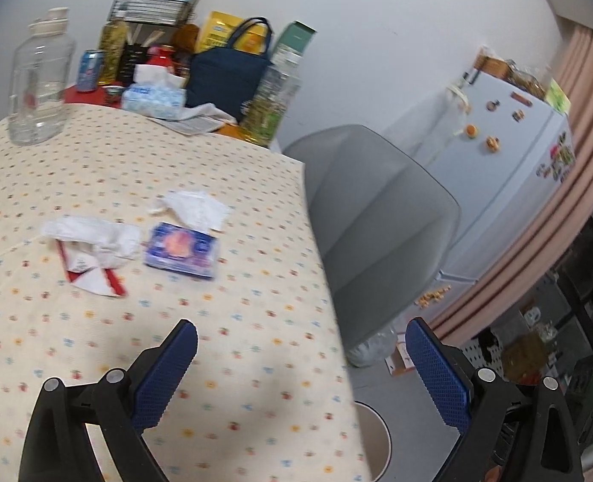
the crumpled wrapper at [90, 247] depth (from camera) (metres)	0.182
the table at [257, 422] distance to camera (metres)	0.172
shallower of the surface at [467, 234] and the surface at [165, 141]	surface at [165, 141]
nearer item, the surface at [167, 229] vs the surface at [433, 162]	surface at [167, 229]
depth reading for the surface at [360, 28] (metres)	0.729
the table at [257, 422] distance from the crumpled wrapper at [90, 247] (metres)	0.207
